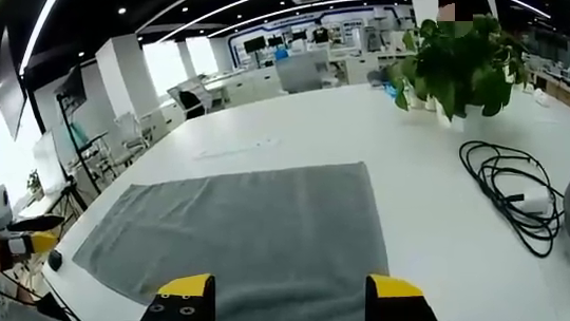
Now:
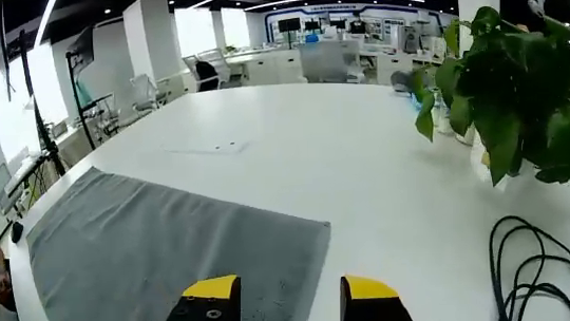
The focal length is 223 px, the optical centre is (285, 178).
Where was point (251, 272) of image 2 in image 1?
[333, 194]
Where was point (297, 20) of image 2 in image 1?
[261, 39]
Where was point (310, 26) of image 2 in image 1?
[273, 43]
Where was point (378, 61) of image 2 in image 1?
[347, 64]
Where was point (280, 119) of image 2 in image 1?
[296, 120]
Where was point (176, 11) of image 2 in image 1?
[145, 47]
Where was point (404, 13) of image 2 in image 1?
[361, 12]
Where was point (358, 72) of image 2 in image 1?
[331, 77]
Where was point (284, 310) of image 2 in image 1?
[362, 203]
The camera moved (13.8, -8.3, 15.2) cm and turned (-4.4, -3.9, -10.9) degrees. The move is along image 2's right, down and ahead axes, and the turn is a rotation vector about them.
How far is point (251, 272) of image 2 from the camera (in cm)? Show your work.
Same point in image 1: (333, 194)
Lens distortion: too large to triangulate
Depth ≈ 21.9 cm
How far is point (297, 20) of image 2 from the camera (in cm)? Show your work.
Same point in image 1: (261, 39)
Lens distortion: too large to triangulate
Depth ≈ 467.5 cm
